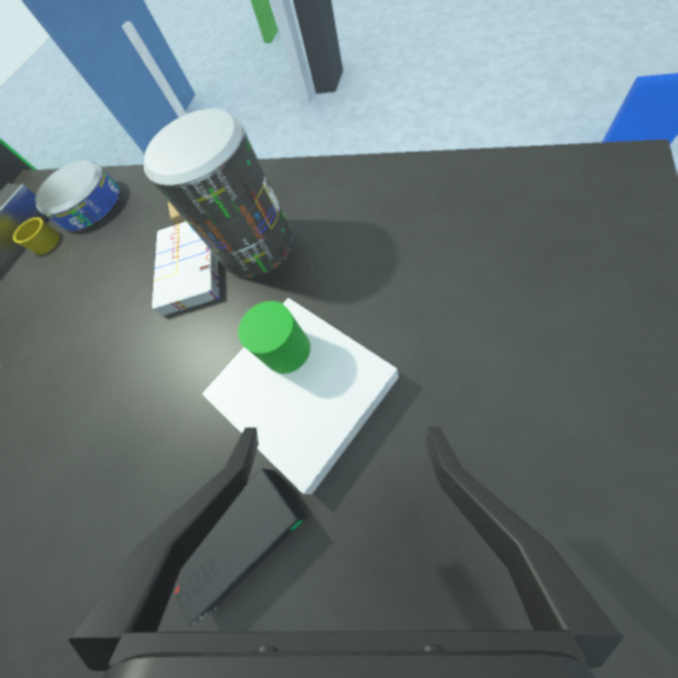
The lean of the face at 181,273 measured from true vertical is 90°.
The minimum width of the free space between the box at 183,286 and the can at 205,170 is 5 millimeters.
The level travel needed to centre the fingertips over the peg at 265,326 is 91 millimeters.
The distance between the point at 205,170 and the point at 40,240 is 310 millimeters.
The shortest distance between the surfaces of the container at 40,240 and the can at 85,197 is 7 millimeters.
